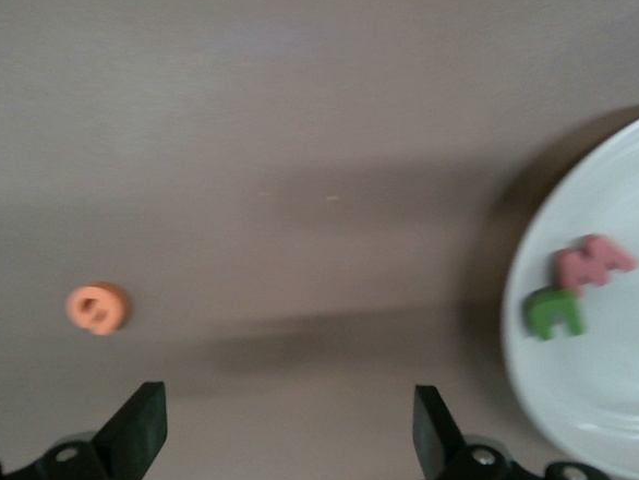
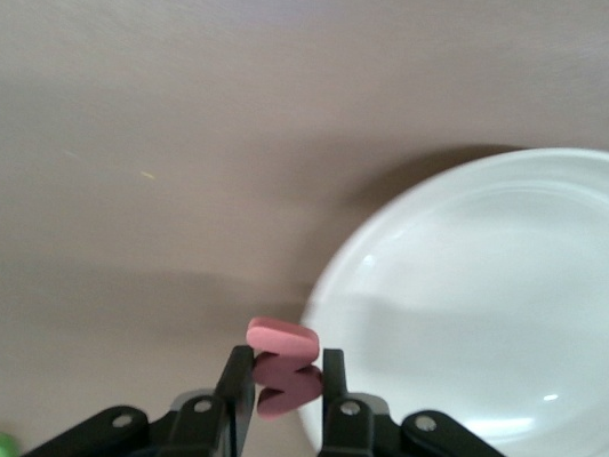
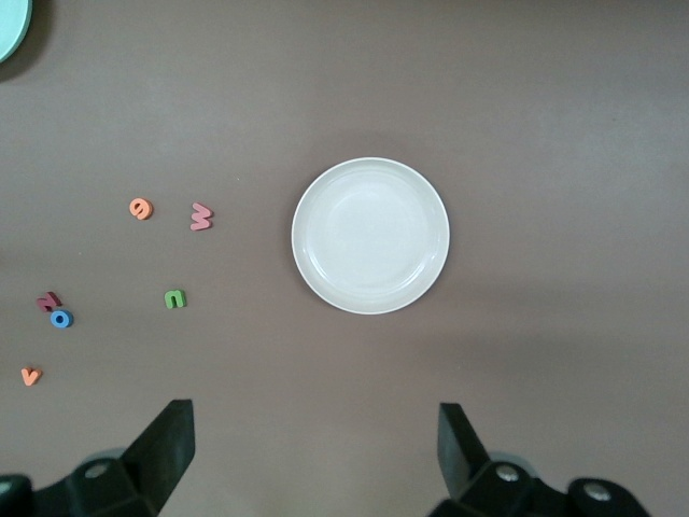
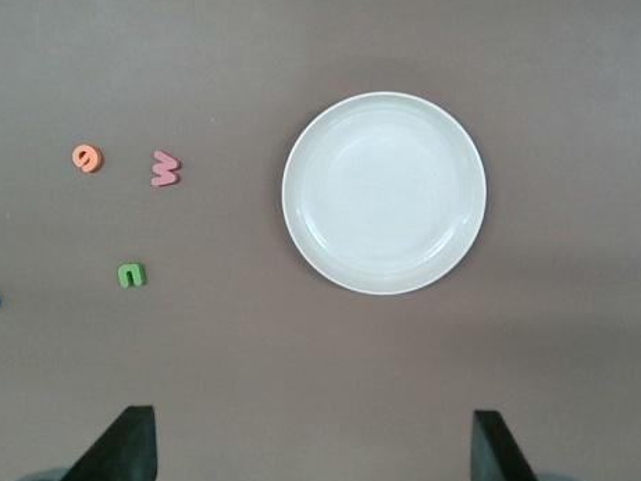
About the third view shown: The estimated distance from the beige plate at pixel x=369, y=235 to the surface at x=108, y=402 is 44.7 cm.
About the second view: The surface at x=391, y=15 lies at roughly 17.3 cm from the camera.
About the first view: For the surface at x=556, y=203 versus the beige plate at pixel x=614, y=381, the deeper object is the beige plate at pixel x=614, y=381.
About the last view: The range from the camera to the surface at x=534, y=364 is 56.6 cm.
